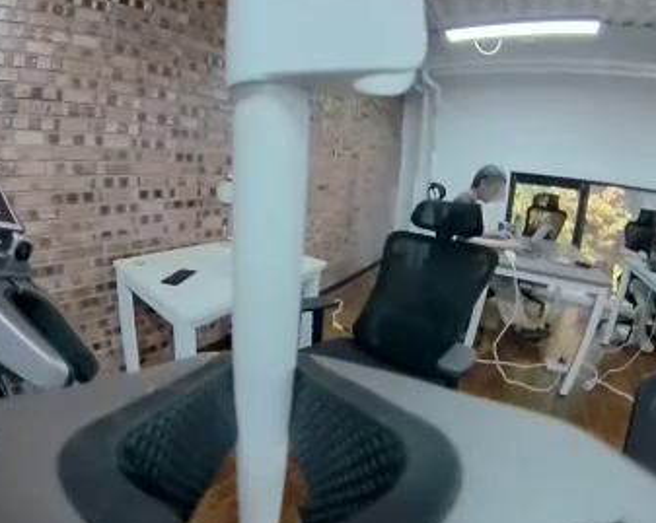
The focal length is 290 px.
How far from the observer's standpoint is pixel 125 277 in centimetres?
104.2

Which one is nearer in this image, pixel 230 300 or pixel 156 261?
pixel 230 300

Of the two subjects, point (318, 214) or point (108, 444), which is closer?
point (108, 444)

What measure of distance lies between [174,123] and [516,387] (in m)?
2.510

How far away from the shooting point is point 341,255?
2975 mm

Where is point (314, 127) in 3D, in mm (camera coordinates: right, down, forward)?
(-81, -1031, 2111)

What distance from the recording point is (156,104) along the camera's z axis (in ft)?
3.495

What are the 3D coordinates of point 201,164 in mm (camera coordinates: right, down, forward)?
(-660, -505, 1380)

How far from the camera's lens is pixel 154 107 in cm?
106.3

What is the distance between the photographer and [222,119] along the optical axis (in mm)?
1406

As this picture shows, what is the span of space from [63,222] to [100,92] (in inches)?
22.82

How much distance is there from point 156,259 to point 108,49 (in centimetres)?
97.5

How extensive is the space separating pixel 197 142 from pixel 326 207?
4.476 ft

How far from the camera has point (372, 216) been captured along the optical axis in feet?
11.137

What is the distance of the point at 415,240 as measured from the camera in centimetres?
140.6

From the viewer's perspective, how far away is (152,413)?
0.212 feet

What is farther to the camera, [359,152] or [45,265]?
[359,152]
